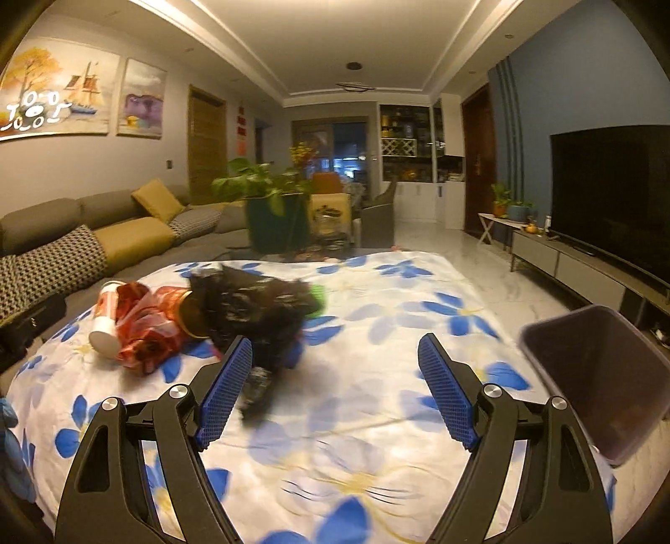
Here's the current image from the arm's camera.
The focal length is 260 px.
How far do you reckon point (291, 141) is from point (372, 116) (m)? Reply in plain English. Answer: It's about 1.69 m.
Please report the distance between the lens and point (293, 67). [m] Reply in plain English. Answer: I'd estimate 2.94 m.
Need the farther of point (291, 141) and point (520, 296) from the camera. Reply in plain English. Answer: Point (291, 141) is further.
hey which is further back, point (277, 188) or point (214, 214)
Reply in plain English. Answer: Point (214, 214) is the more distant one.
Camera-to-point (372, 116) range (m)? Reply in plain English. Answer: 4.26 m.
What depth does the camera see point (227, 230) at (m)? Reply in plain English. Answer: I'd estimate 2.06 m.
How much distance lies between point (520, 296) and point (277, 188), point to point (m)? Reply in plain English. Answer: Approximately 1.79 m.
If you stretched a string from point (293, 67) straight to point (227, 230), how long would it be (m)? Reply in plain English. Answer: The distance is about 2.90 m.
